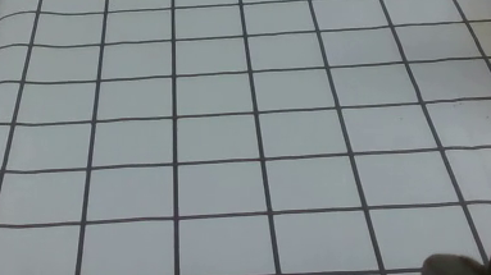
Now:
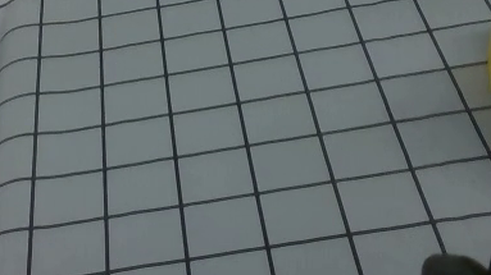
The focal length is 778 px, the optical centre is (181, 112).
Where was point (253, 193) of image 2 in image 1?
[252, 112]
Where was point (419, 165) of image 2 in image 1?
[431, 100]
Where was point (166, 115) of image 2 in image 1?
[168, 41]
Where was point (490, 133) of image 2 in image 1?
out of view
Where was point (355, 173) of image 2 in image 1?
[362, 104]
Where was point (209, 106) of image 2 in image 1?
[215, 36]
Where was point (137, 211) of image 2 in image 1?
[128, 119]
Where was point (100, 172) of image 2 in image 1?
[94, 82]
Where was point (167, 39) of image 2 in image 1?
out of view
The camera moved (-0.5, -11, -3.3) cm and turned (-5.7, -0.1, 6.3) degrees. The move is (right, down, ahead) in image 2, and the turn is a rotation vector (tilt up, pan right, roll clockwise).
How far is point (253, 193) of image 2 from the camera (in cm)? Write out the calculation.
In image 1: (252, 112)
Lens distortion: small
Without the rotation = (252, 112) rotated by (5.7, 0.1, -6.3) degrees = (249, 27)
Disparity in y = 27 - 193 = -166 px
Pixels from centre = 27 - 112 = -85 px
Depth = (focal length * move down - pixels from centre * move ahead) / disparity = (778 * (-11) - (-85) * (-3.3)) / (-166) = (-8558 - 280.5) / (-166) = -8838.5 / (-166) = 53.2 cm
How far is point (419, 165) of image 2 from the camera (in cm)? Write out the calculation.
In image 1: (431, 100)
Lens distortion: small
Without the rotation = (431, 100) rotated by (5.7, 0.1, -6.3) degrees = (427, -5)
Disparity in y = -5 - 165 = -170 px
Pixels from centre = -5 - 112 = -117 px
Depth = (focal length * move down - pixels from centre * move ahead) / disparity = (778 * (-11) - (-117) * (-3.3)) / (-170) = (-8558 - 386.1) / (-170) = -8944.1 / (-170) = 52.6 cm
